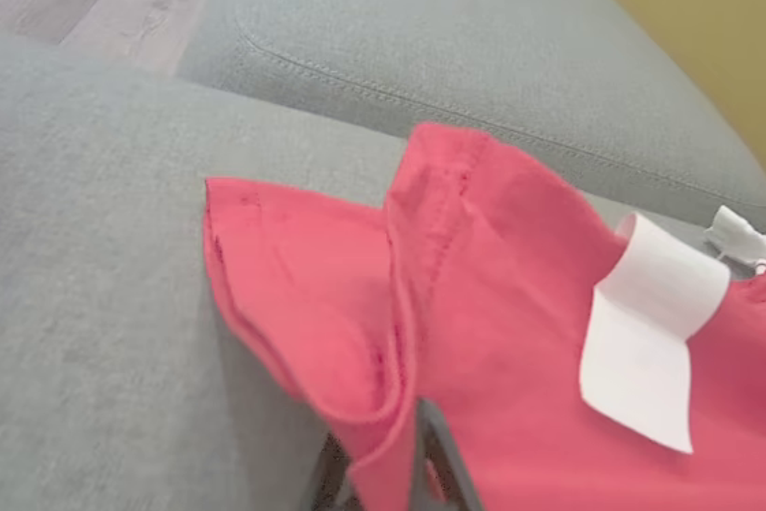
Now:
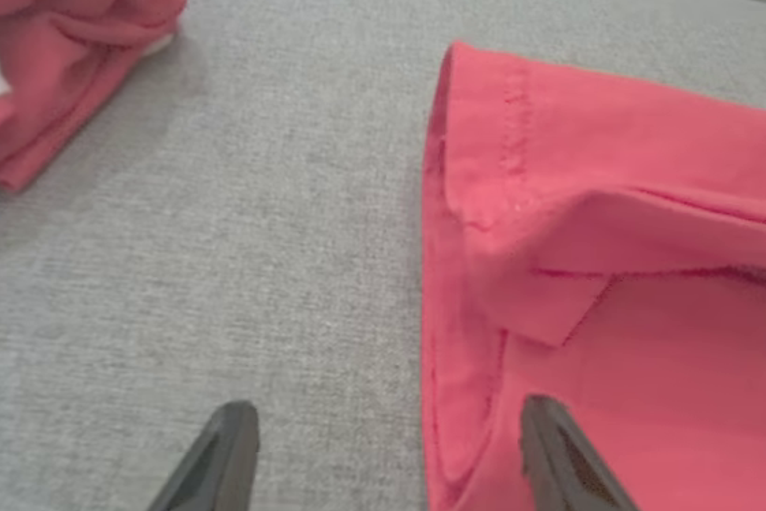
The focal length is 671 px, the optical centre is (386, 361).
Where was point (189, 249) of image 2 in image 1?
out of view
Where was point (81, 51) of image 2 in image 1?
out of view
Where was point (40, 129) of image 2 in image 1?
out of view
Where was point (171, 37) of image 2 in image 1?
out of view
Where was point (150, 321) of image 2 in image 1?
out of view
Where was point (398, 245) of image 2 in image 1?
[136, 461]
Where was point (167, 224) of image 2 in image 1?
out of view
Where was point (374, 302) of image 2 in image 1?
out of view
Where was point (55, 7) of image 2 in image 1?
out of view
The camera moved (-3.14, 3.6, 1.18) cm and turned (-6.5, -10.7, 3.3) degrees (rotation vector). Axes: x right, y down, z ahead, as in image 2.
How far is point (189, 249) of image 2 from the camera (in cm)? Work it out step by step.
In image 1: out of view, so can't triangulate
Estimated depth ≈ 15.4 cm
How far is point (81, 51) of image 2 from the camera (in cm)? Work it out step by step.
In image 1: out of view, so can't triangulate
Estimated depth ≈ 17.0 cm
